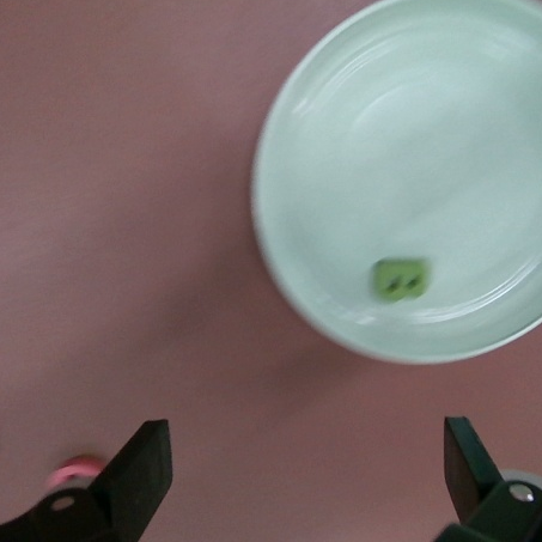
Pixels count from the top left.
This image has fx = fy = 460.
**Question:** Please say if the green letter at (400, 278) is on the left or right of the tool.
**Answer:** right

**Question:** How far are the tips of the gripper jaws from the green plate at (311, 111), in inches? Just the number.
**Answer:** 6.2

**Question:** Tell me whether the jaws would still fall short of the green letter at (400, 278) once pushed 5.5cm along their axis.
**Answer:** Yes

